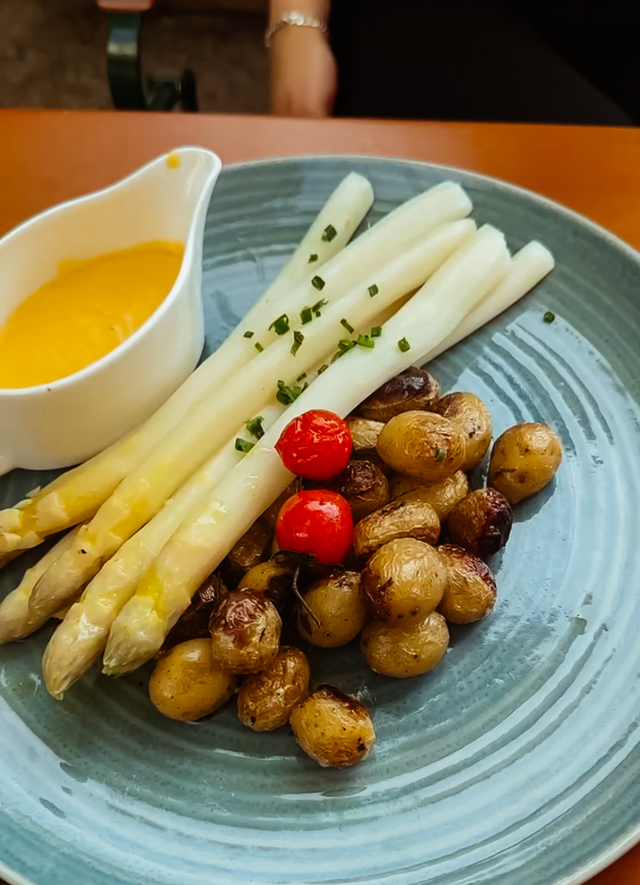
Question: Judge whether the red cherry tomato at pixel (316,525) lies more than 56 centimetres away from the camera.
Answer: no

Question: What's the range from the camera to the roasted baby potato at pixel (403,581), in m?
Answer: 0.398 metres

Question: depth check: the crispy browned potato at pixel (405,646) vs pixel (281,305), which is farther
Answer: pixel (281,305)

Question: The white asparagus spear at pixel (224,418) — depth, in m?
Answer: 0.463 metres

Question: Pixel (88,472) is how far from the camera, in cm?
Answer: 45.6 centimetres

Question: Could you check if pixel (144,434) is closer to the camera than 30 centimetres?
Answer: no

